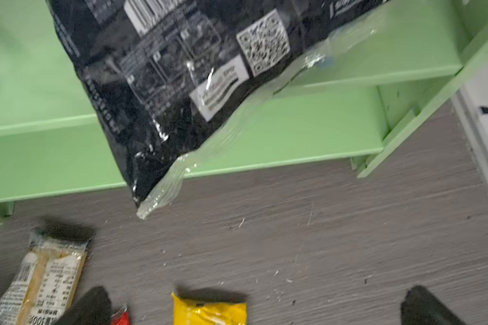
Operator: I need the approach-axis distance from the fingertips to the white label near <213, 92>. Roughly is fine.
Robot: About 8 cm
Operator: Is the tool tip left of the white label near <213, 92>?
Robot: No
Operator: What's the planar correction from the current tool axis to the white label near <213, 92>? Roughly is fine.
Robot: 2 cm left / 3 cm up
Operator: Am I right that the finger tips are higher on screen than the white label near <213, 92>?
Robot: No
